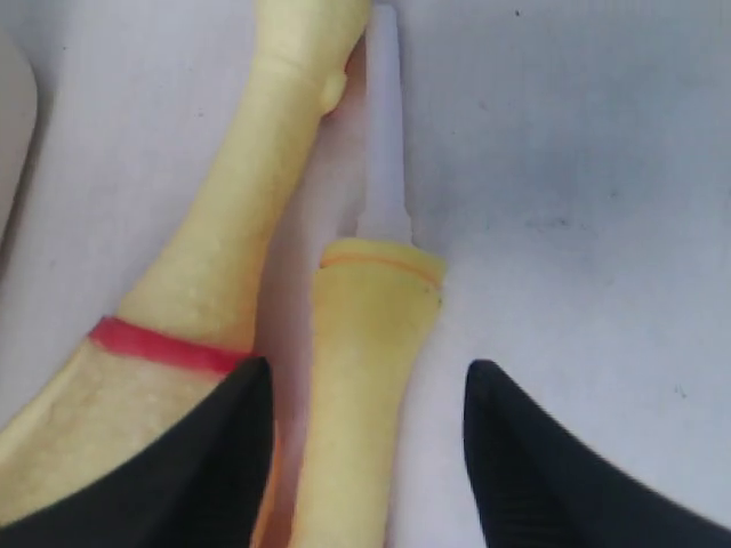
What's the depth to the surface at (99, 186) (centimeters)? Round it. The camera is 22 centimeters from the surface at (99, 186).
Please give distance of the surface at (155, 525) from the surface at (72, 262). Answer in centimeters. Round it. 18 centimeters
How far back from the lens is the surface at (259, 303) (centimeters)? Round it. Somewhere near 19 centimeters.
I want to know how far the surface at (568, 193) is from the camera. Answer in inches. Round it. Estimated at 7 inches.
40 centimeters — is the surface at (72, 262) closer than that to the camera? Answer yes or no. yes
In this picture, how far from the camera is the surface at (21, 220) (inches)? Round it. Somewhere near 9 inches.
